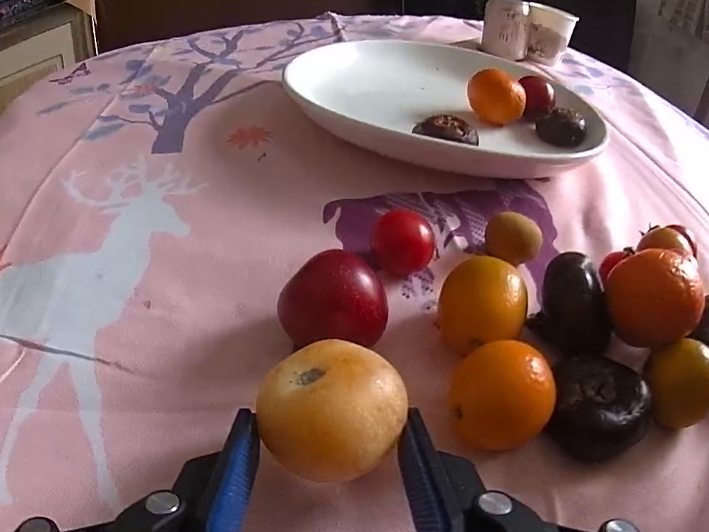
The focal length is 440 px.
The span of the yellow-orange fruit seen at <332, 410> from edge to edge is 4.0 centimetres.
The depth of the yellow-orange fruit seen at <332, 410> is 10.4 centimetres.
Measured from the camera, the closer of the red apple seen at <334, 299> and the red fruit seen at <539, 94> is the red apple.
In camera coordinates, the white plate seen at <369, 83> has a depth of 34.1 centimetres.
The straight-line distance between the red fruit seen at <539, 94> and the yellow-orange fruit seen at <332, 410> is 32.1 centimetres.
